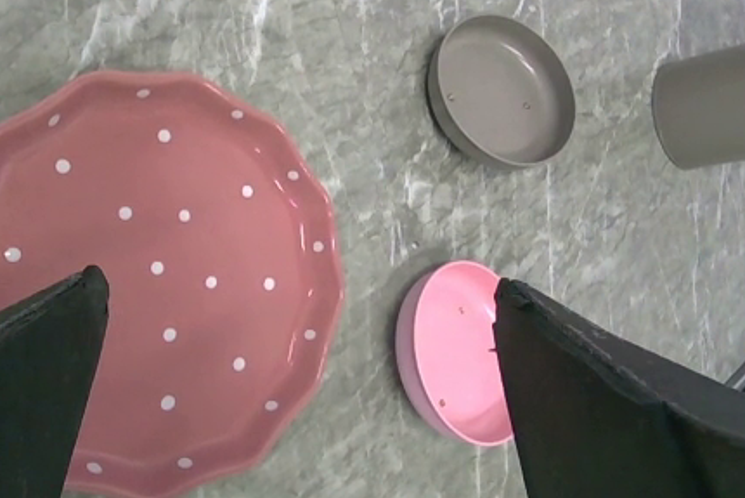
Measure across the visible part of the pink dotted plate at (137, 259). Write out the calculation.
Actual size: about 19.3 cm
Edges: (18, 115), (279, 435)
Size in the image = sqrt((279 - 18)^2 + (435 - 115)^2) = 413 px
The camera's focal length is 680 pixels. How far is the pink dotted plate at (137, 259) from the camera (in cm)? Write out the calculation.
Distance = focal length * actual size / size in the image = 680 * 19.3 / 413 = 31.8 cm
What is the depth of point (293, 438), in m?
0.370
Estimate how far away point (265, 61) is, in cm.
38.3
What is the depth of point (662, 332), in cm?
59.5
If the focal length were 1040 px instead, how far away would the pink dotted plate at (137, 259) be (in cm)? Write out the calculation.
Distance = focal length * actual size / size in the image = 1040 * 19.3 / 413 = 48.6 cm
